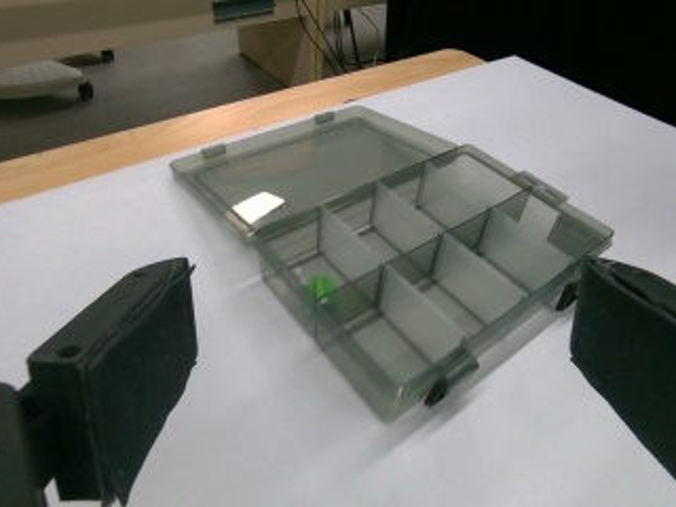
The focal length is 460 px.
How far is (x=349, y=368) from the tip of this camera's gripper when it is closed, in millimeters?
134

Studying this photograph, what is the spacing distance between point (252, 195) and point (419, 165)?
0.127 m

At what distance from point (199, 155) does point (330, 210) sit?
14.2 cm

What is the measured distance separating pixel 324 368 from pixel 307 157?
20.2cm

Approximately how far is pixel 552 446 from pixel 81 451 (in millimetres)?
236

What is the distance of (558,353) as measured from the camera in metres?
0.275

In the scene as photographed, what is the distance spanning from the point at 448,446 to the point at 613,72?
91.5cm

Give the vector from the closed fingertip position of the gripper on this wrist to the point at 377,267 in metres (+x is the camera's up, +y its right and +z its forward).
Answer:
(0.000, 0.013, 0.143)

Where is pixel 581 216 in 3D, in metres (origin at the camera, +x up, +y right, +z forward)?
(0.025, 0.166, 0.312)

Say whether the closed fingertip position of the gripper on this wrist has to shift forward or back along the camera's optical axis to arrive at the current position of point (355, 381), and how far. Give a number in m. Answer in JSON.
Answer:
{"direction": "forward", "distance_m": 0.126}

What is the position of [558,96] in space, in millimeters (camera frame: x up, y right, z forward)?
(186, 260, 539)

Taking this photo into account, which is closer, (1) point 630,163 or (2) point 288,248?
(2) point 288,248

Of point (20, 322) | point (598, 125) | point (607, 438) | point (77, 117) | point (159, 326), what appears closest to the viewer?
point (159, 326)

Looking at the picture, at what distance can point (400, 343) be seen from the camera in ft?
0.890

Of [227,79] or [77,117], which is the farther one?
[227,79]

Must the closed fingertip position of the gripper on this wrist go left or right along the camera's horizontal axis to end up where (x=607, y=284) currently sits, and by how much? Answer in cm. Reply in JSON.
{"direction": "right", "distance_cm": 3.9}

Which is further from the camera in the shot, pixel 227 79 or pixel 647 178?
pixel 227 79

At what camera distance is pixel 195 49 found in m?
2.042

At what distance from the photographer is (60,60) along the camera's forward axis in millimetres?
1816

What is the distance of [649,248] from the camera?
352mm

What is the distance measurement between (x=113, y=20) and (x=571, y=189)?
129.0 cm

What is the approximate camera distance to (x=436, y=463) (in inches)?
8.77

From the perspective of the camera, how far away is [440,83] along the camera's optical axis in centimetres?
54.2

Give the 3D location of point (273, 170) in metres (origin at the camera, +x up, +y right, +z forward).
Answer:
(0.068, -0.053, 0.376)

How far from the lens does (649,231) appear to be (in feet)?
1.206

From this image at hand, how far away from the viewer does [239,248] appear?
0.321 m

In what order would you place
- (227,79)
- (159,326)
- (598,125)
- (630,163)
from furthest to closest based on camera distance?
1. (227,79)
2. (598,125)
3. (630,163)
4. (159,326)
